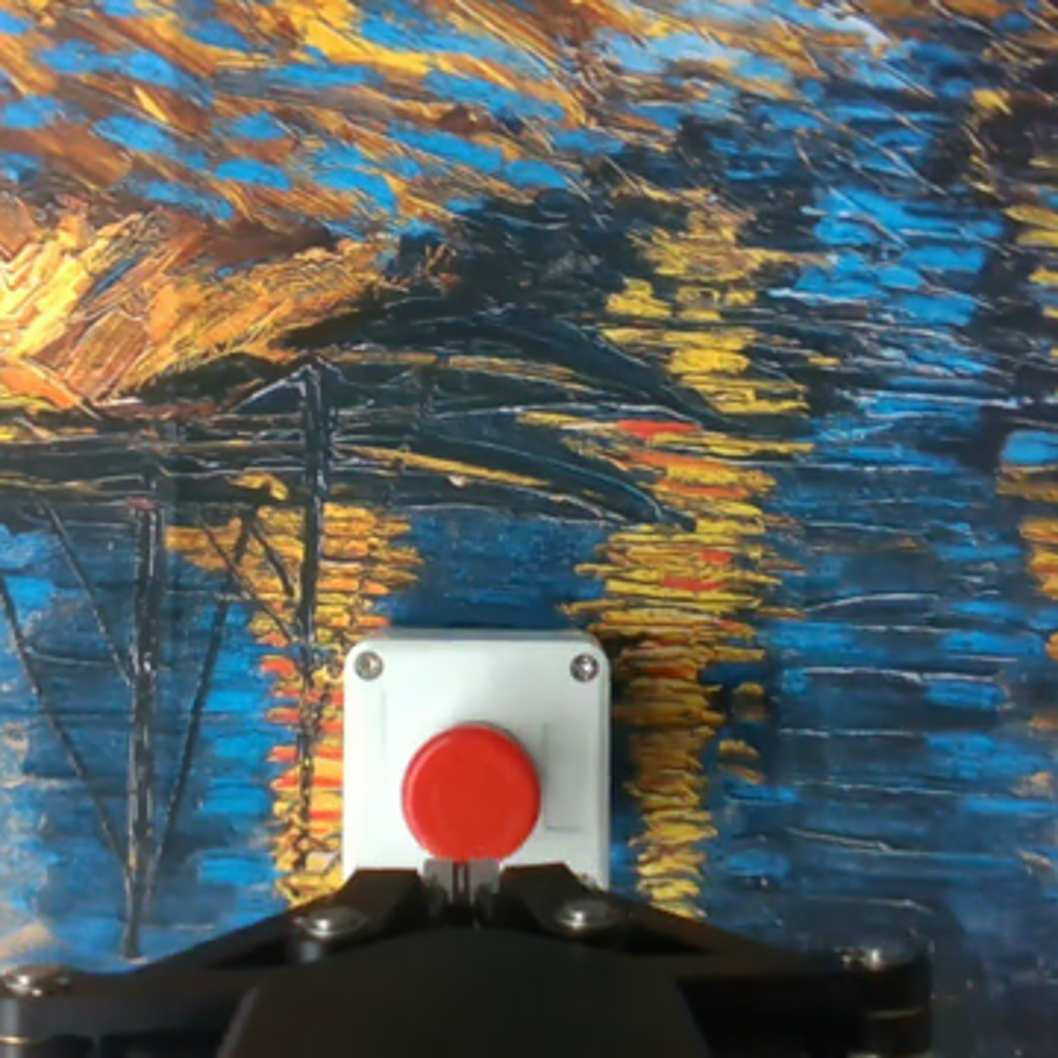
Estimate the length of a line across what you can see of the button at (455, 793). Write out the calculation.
Physical size ≈ 3.2 cm
Edges: (401, 793), (539, 793)
Size in the image = 539 − 401 = 138 px
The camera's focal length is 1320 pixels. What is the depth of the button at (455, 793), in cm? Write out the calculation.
Distance from the camera = focal length × physical size ÷ size in the image = 1320 × 3.2 ÷ 138 = 30.6 cm
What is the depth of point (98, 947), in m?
0.39
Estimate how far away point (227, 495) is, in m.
0.39
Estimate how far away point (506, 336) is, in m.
0.39
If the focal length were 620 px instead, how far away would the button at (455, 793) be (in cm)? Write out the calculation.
Distance from the camera = focal length × physical size ÷ size in the image = 620 × 3.2 ÷ 138 = 14.4 cm
